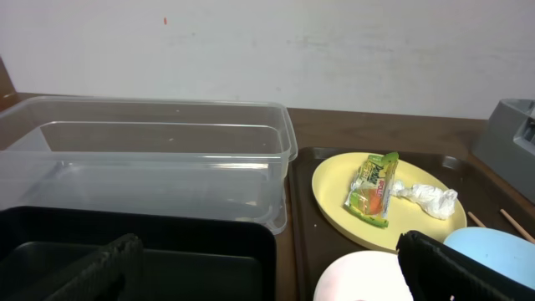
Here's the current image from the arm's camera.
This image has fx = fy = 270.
Question: Given the brown tray at (322, 245) and the snack wrapper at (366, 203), which one is farther from the end-effector's fingertips?
Answer: The snack wrapper.

Question: Which is closer to the robot gripper's fingertips: the pale blue dish at (504, 252), or the black tray at (211, 259)?
Answer: The black tray.

